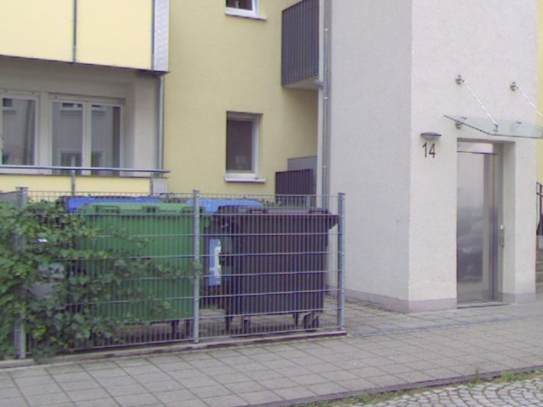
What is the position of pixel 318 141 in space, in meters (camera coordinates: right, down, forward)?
(0.74, -0.93, 11.87)

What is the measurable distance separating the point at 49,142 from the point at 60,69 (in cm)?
135

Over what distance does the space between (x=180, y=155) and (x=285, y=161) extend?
1.83 metres

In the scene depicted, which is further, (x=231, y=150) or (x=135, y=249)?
(x=231, y=150)

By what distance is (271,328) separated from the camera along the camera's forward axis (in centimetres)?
854

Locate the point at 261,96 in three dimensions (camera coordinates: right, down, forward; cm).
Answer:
(-16, -182, 1361)

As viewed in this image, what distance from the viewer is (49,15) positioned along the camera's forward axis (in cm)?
1131

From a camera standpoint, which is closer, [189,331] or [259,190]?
[189,331]

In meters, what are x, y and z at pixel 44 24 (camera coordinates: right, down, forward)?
(-3.21, -2.44, 11.25)

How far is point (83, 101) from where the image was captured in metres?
13.0

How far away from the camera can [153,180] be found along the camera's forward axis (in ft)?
39.2

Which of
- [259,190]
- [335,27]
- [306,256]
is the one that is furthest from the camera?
[259,190]

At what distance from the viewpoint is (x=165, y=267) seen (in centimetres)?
772

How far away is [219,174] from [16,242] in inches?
255

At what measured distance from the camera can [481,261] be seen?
11391 mm

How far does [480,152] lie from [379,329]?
3911 mm

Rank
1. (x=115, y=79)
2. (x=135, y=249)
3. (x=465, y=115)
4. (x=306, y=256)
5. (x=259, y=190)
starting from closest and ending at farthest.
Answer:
(x=135, y=249)
(x=306, y=256)
(x=465, y=115)
(x=115, y=79)
(x=259, y=190)

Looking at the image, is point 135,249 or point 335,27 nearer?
point 135,249

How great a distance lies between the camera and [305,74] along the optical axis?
12.8 metres

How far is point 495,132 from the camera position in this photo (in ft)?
35.5

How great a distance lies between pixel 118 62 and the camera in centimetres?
1173

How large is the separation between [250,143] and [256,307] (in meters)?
6.09

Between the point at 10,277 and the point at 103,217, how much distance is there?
99 centimetres
